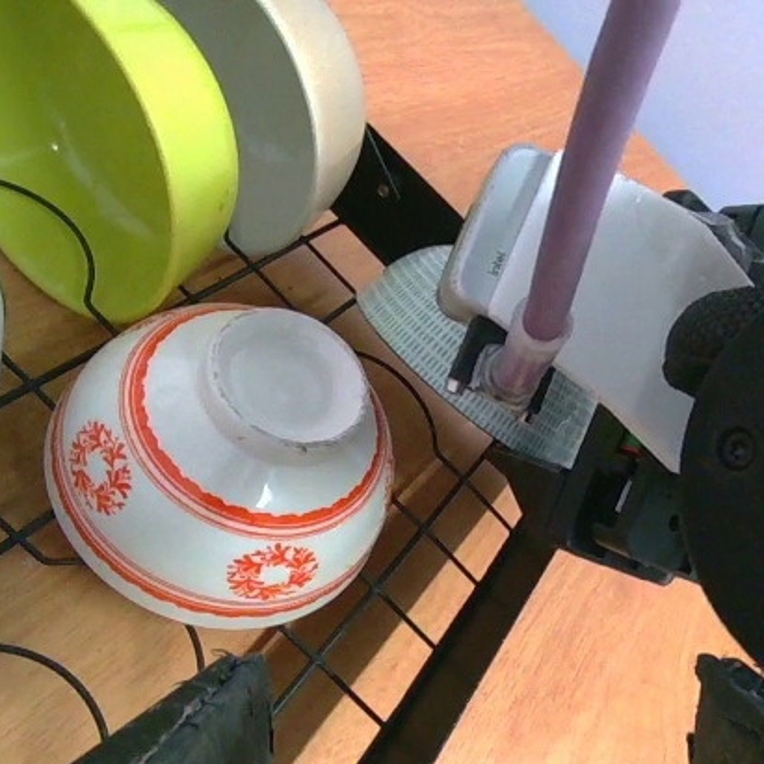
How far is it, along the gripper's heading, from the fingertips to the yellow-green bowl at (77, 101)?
Something like 8 in.
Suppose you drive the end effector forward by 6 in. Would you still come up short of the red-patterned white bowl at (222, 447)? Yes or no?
no
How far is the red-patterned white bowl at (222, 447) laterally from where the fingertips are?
Probably 3 in left.
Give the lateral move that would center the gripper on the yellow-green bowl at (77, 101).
I'd say 6 in left.
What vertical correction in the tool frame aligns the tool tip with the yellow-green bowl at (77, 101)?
Shift 3 in up to line up.
